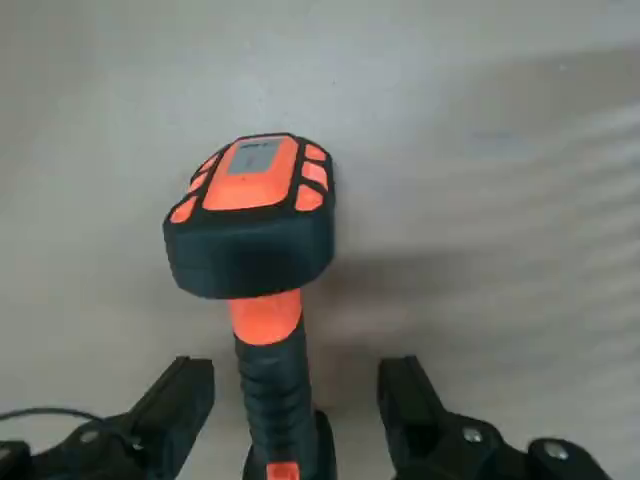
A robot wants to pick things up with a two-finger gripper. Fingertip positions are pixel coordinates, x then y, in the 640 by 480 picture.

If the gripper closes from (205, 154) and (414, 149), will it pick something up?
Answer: No

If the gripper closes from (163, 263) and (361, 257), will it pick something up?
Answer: Yes

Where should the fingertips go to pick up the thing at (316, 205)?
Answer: [[152, 225], [358, 193]]

